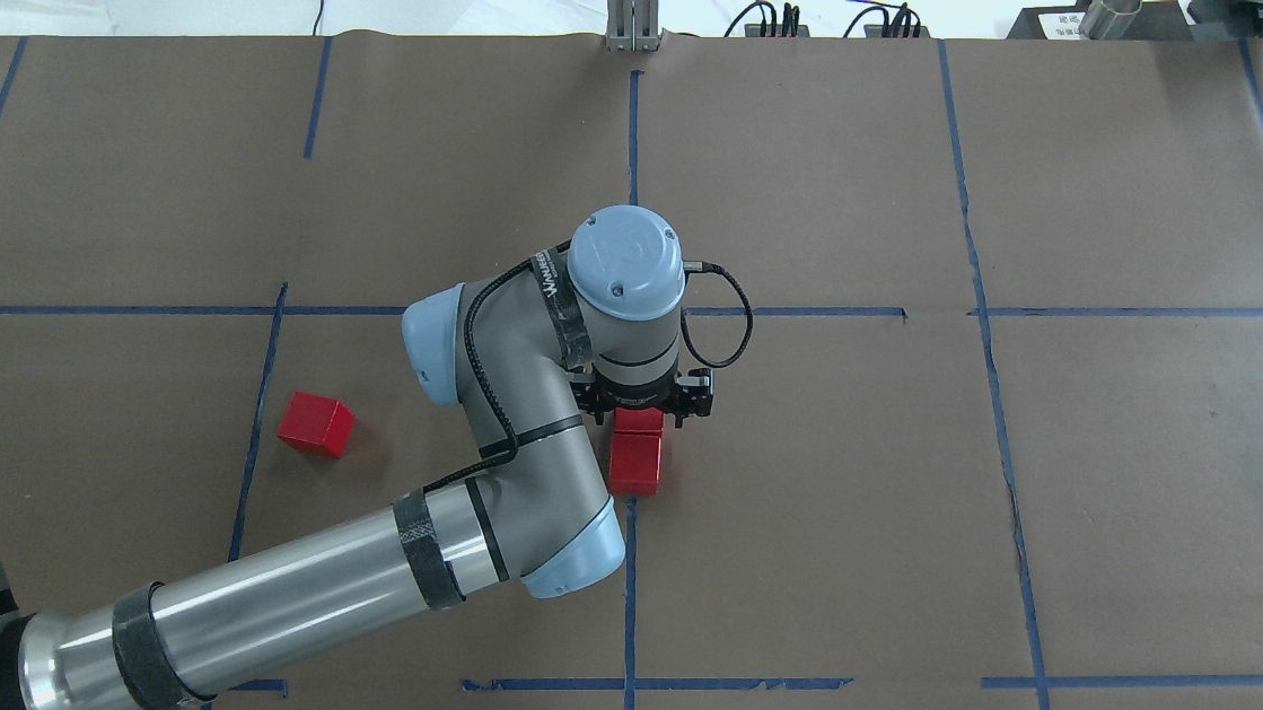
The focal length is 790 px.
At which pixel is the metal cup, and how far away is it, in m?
(1104, 19), 1.077 m
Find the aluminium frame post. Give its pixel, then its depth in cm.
(631, 25), 99.2 cm
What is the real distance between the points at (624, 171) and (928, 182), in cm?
37.3
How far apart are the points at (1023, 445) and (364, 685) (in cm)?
71.6
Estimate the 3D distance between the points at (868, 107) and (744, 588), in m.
0.628
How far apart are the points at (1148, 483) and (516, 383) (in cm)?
69.8
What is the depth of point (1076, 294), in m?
0.907
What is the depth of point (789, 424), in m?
0.855
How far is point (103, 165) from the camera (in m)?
0.963
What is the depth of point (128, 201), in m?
0.939
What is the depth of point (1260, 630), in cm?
78.3
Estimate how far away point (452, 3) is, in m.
1.202
